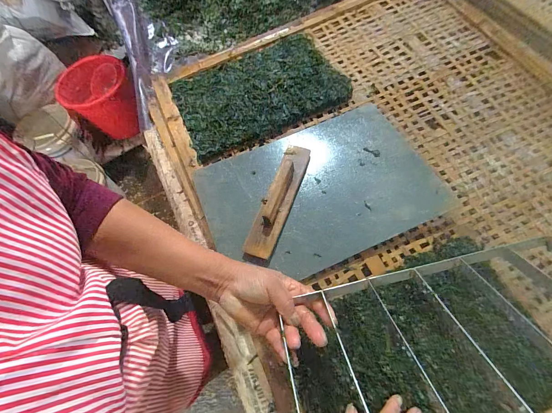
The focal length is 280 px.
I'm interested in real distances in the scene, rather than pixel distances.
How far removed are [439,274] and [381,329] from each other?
130 mm

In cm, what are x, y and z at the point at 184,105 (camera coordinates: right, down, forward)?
(-21.2, -23.5, 64.4)

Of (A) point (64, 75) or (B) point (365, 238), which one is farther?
(A) point (64, 75)

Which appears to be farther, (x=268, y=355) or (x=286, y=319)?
(x=268, y=355)

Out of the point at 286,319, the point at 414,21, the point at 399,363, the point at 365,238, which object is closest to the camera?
the point at 286,319

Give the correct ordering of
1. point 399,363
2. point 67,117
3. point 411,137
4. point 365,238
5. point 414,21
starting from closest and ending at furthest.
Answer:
1. point 399,363
2. point 365,238
3. point 411,137
4. point 414,21
5. point 67,117

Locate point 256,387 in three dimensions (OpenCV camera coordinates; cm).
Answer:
(-3.2, 29.4, 44.9)

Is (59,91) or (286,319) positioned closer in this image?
(286,319)

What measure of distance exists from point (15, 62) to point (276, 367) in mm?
1620

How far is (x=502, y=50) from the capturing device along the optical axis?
65.2cm

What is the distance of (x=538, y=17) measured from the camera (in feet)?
2.153

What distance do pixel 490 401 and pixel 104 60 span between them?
6.062 feet

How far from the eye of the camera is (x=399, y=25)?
714mm

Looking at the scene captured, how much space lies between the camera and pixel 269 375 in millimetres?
412

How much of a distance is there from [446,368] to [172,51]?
968mm

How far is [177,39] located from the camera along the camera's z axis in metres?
0.834

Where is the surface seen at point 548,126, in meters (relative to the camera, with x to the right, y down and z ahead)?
(0.561, -0.165, 0.571)

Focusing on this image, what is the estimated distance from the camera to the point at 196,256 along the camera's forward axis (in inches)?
13.81

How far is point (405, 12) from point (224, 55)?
1.613ft

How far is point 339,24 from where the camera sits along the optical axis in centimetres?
73.2

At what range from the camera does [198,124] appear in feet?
2.013

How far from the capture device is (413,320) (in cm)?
42.2

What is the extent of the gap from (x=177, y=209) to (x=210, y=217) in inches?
4.96
